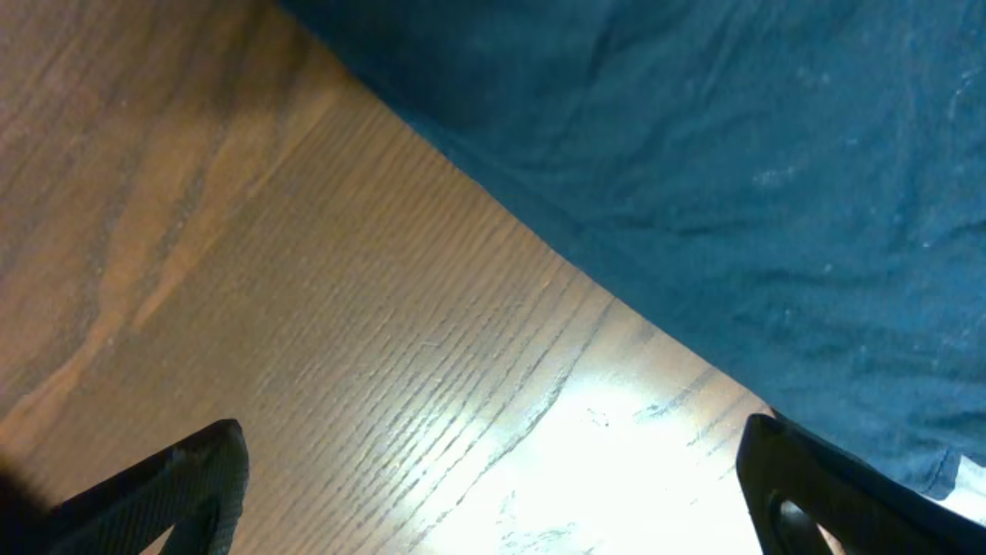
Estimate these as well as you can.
**Question:** Could you tell me how far to the left or right the dark blue garment at (731, 144) is from the fingers?
**Answer:** right by 10.1 cm

**Question:** how far ahead along the gripper direction is the dark blue garment at (731, 144)
**Answer:** 14.3 cm

**Question:** Identify whether the end effector should move up or down in the wrist image to point at the dark blue garment at (731, 144).
**Answer:** up

